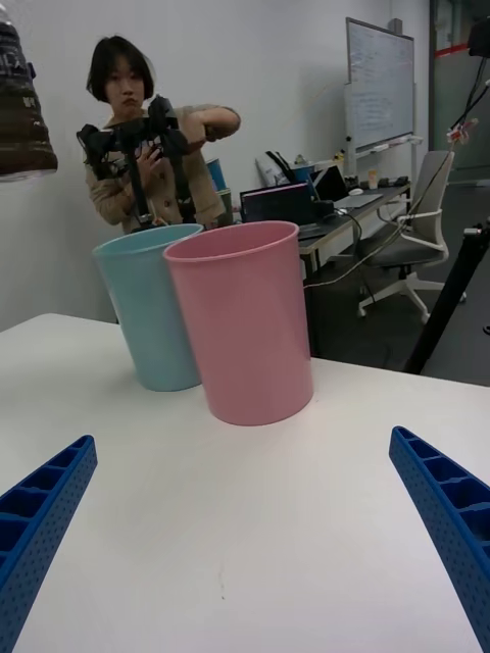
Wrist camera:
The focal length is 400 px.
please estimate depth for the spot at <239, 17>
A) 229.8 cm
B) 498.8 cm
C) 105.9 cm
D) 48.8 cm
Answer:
A) 229.8 cm
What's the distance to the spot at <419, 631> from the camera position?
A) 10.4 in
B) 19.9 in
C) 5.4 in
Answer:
A) 10.4 in
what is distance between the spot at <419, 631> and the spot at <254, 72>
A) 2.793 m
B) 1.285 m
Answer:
A) 2.793 m
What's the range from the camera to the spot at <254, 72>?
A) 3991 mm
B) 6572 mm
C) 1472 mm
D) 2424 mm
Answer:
D) 2424 mm
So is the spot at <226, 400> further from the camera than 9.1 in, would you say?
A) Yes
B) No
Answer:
A) Yes
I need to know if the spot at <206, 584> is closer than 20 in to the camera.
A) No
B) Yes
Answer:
B) Yes
